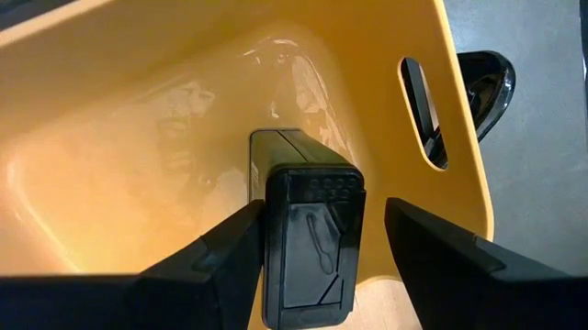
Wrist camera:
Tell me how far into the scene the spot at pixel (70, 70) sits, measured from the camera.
0.104 meters

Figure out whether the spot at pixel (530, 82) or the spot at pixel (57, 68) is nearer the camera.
the spot at pixel (57, 68)

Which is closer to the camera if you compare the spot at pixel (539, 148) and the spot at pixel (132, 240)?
the spot at pixel (132, 240)

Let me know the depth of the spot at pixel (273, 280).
0.094 meters

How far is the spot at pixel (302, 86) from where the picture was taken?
0.160 meters

